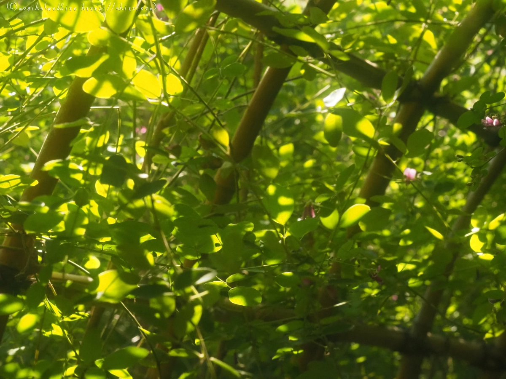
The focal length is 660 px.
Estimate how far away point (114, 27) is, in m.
0.558
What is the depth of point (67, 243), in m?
0.582
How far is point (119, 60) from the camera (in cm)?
55.9
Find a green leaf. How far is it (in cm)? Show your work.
Location: (124, 358)
Opposite edges: (100, 366), (147, 350)
Apparent span = √((147 − 100)² + (366 − 350)²) = 50 px
Actual span ≈ 4.3 cm
Distance = focal length × actual span / apparent span = 660 × 4.3 / 50 = 56.8 cm
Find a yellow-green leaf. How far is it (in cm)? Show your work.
Location: (112, 287)
Opposite edges: (98, 285), (136, 287)
Apparent span = √((136 − 98)² + (287 − 285)²) = 38 px
Actual span ≈ 3.1 cm
Distance = focal length × actual span / apparent span = 660 × 3.1 / 38 = 53.8 cm
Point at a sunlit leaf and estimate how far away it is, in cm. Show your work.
Location: (245, 296)
Opposite edges: (228, 294), (261, 298)
Apparent span = √((261 − 228)² + (298 − 294)²) = 33 px
Actual span ≈ 3.1 cm
Distance = focal length × actual span / apparent span = 660 × 3.1 / 33 = 62.0 cm
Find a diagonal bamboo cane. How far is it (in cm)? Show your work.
Location: (187, 77)
Opposite edges: (143, 169), (216, 12)
Apparent span = √((216 − 143)² + (169 − 12)²) = 173 px
Actual span ≈ 22.6 cm
Distance = focal length × actual span / apparent span = 660 × 22.6 / 173 = 86.2 cm
